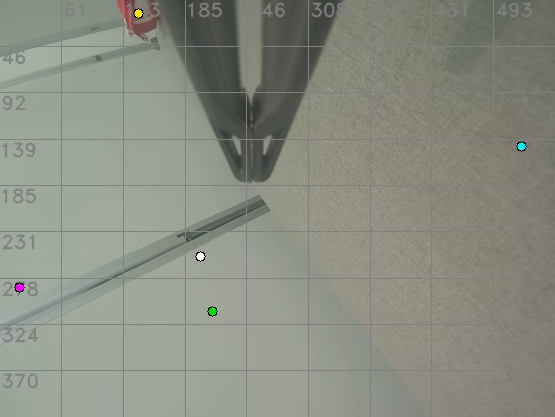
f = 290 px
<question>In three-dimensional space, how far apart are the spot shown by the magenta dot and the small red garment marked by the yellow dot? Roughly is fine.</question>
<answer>Approximately 661 mm.</answer>
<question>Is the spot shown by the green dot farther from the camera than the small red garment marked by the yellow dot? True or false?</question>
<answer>True.</answer>
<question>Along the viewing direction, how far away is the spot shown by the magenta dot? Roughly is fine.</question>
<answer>It's about 620 mm away.</answer>
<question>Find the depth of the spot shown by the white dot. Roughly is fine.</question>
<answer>709 mm, roughly.</answer>
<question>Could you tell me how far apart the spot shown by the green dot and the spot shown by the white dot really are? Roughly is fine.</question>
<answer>Around 140 mm.</answer>
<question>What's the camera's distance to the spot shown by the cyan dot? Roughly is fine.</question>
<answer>Looks like 139 mm.</answer>
